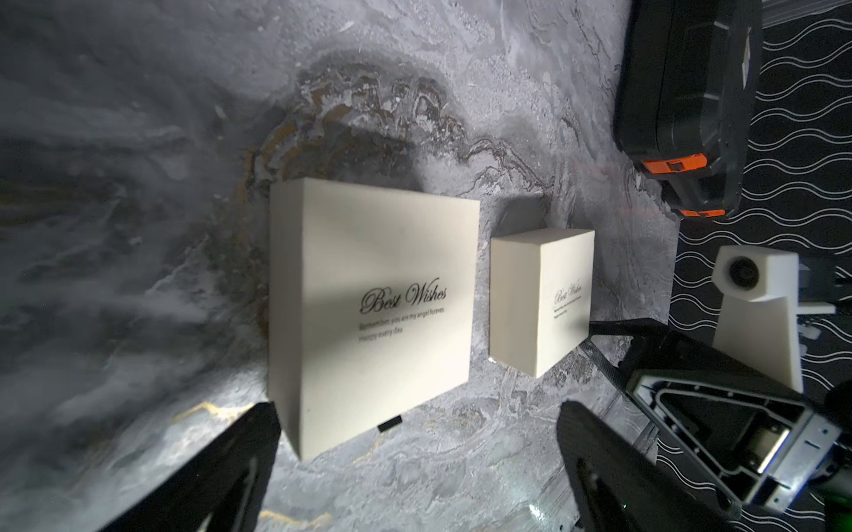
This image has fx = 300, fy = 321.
what's the forward distance to the cream cardboard jewelry box @ (x=374, y=252) from the fingertips along the gripper's pointing direction
Answer in inches. Round it. Format: JSON

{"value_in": 1}

What direction, left or right, puts the gripper in line with the cream cardboard jewelry box @ (x=374, y=252)? Format: JSON

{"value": "left"}

quick one: wrist camera frame, up or down for the fingers to point at the cream cardboard jewelry box @ (x=374, y=252)
Format: JSON

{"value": "up"}

